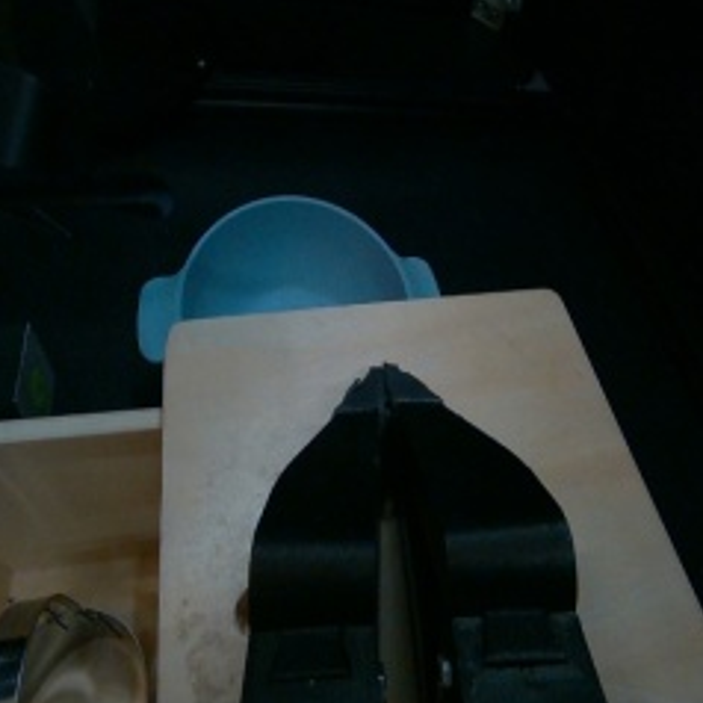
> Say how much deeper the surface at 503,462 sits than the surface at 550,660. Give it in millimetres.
22
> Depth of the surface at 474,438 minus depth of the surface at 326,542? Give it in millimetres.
25
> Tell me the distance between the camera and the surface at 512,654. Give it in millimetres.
67
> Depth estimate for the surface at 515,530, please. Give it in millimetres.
72
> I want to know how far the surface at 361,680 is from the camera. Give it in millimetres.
66
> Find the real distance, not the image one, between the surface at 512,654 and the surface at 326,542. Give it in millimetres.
30
